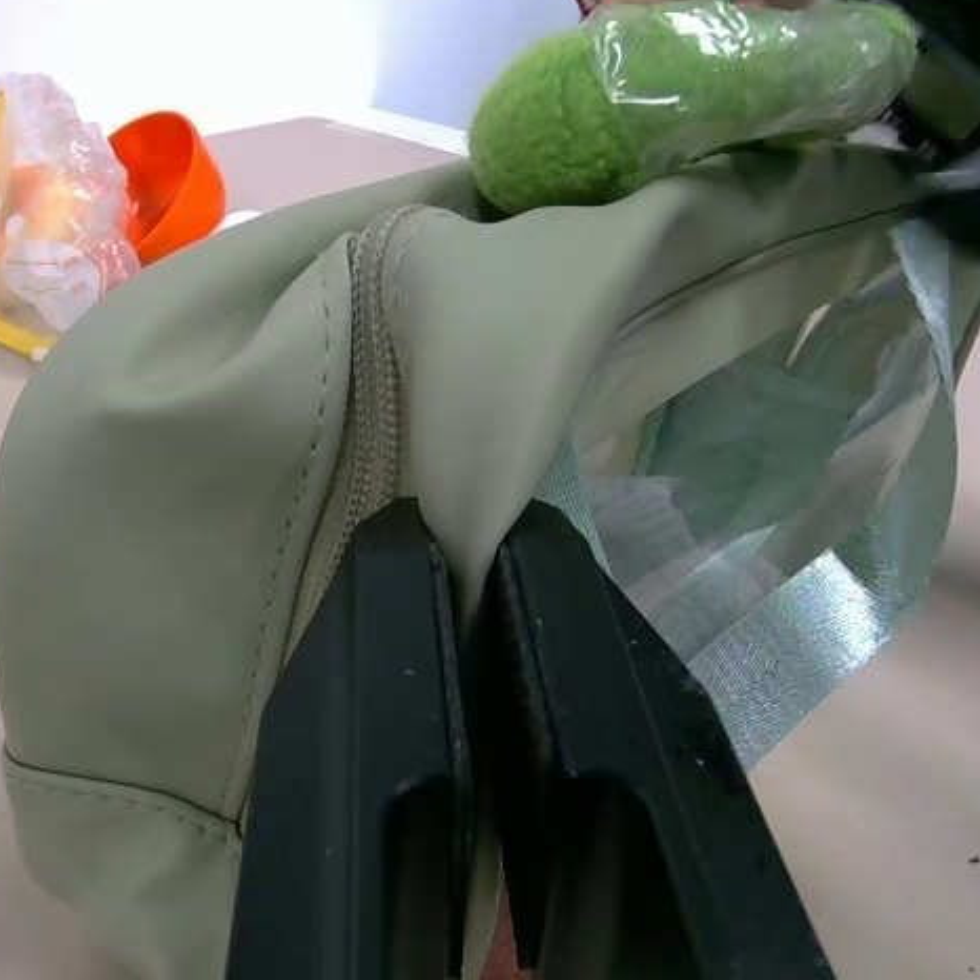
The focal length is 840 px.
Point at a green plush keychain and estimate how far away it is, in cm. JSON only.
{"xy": [636, 95], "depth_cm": 10.5}
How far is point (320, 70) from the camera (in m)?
0.809
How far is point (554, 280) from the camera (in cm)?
9.4
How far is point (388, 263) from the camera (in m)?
0.104
